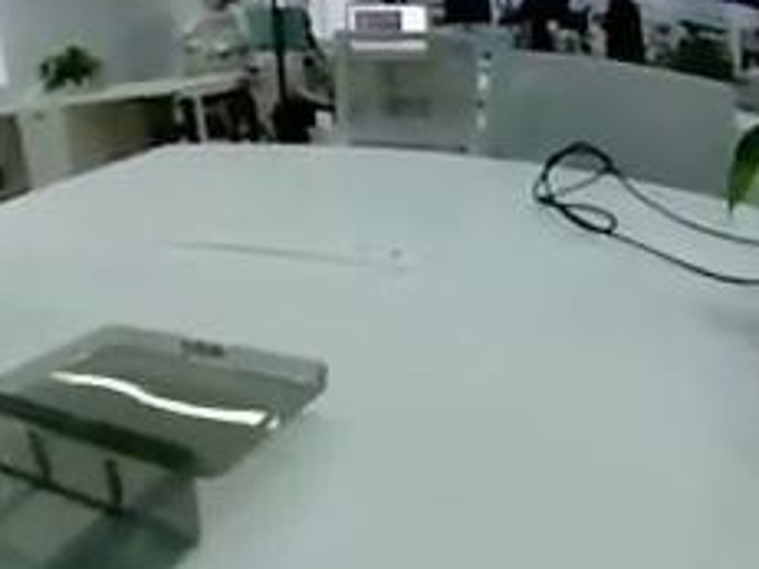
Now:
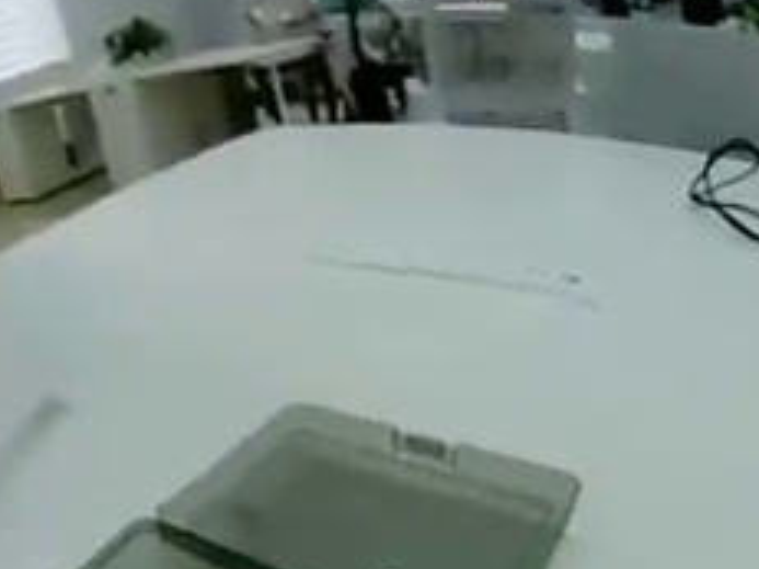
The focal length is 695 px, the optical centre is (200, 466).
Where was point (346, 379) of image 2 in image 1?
[170, 322]
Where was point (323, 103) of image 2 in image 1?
[247, 138]
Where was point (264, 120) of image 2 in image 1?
[178, 146]
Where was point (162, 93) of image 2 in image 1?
[89, 121]
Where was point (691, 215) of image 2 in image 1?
[534, 213]
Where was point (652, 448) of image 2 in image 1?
[420, 364]
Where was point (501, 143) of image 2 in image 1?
[375, 160]
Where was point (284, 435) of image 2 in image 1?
[99, 346]
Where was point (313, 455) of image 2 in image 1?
[118, 358]
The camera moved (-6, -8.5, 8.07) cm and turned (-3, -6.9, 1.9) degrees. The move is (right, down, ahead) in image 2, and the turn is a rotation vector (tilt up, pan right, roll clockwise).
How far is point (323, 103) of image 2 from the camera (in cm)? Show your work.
Match in image 1: (247, 138)
Lens distortion: too large to triangulate
Depth ≈ 376.4 cm
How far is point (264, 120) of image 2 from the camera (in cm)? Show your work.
Match in image 1: (178, 146)
Lens distortion: too large to triangulate
Depth ≈ 409.9 cm
